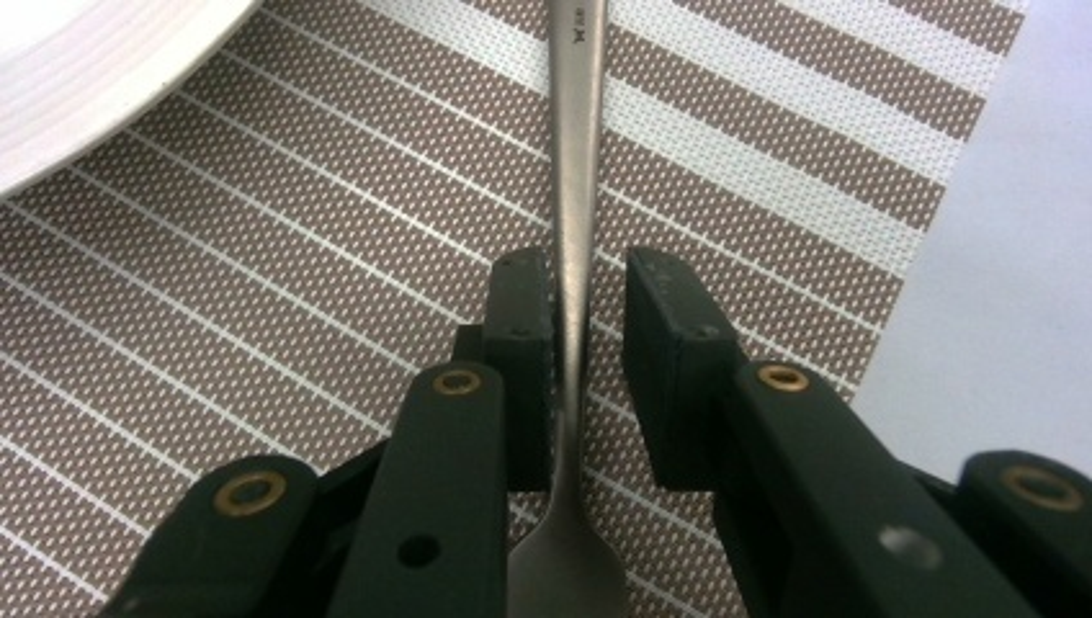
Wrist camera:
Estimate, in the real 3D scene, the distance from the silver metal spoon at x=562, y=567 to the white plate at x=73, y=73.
roughly 0.113 m

